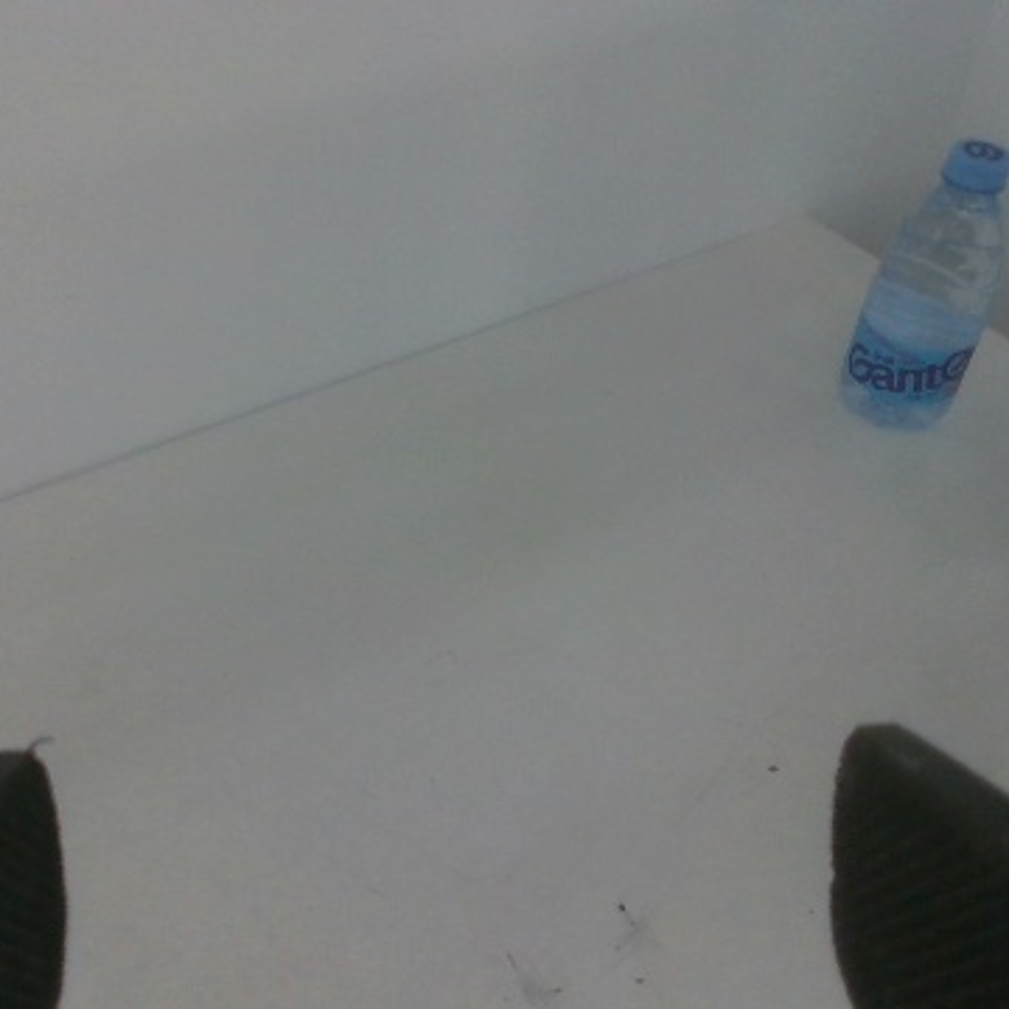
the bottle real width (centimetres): 6.1
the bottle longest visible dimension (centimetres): 16.3
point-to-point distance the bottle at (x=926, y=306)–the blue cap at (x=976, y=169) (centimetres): 7.5
